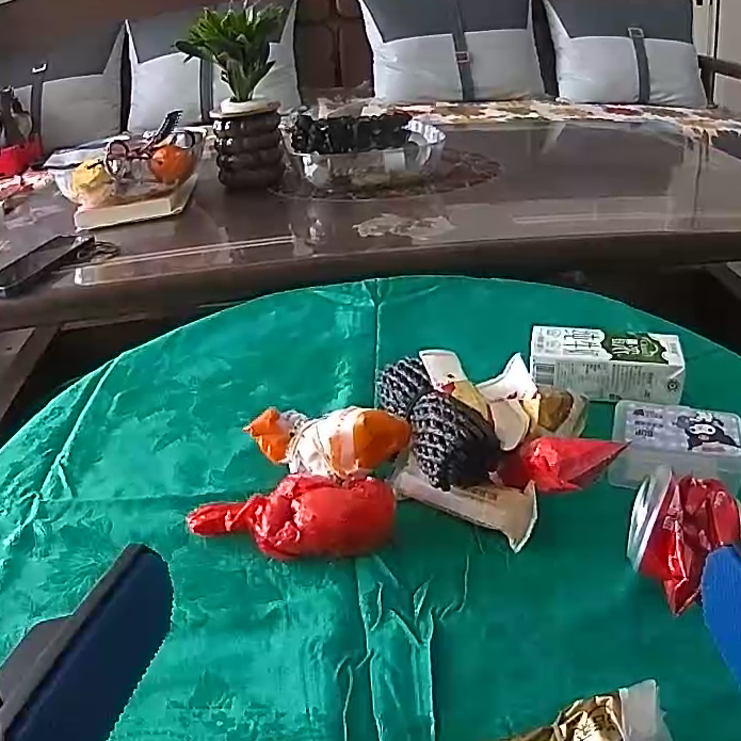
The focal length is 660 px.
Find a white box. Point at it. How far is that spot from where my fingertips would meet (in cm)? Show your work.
Where the fingertips would meet: pixel (436, 545), depth ≈ 13.1 cm
White box: pixel (607, 366), depth ≈ 48.0 cm
Ahead = object depth - fingertip depth = 48.0 - 13.1 = 34.9 cm
Right of the fingertips ≈ 12.7 cm
Down from the fingertips ≈ -4.2 cm
Distance = sqrt(ahead^2 + right^2 + down^2) = sqrt(34.9^2 + 12.7^2 + (-4.2)^2) = 37.4 cm
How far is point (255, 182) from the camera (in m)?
0.926
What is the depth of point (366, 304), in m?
0.640
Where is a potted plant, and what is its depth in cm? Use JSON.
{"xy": [234, 38], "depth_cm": 78.7}
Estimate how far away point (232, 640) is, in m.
0.310
